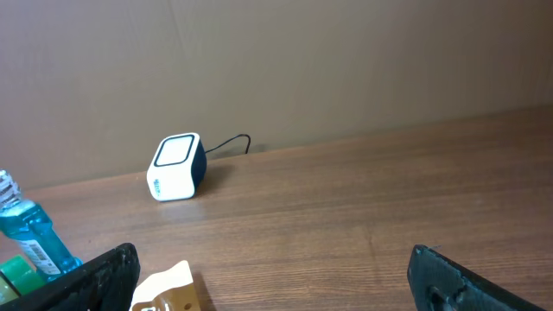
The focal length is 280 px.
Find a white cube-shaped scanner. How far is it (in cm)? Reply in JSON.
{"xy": [175, 173], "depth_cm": 50.1}
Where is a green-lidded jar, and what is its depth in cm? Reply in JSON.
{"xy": [22, 281], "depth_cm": 32.6}
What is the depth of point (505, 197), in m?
0.357
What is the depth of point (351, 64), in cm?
55.7
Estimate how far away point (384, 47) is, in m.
0.540
